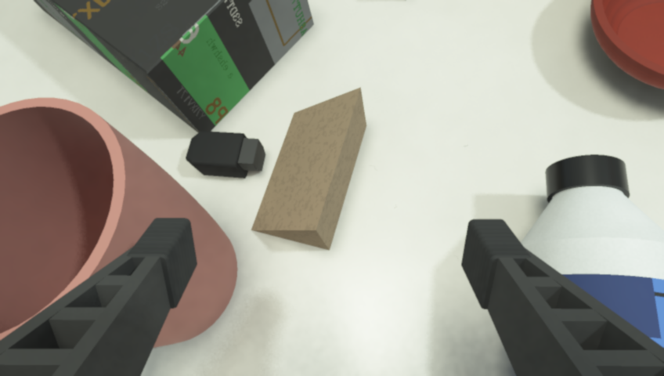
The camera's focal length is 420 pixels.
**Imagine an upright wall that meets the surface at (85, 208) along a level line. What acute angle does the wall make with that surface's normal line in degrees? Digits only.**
86

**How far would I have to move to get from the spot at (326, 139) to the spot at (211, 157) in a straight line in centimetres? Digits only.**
6.6

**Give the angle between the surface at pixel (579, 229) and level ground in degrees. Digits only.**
42

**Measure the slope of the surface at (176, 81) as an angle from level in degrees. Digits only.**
90

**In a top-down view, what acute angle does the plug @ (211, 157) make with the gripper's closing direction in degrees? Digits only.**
8

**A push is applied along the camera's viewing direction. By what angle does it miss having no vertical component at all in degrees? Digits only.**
66

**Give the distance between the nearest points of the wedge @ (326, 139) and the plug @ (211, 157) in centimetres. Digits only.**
0.6

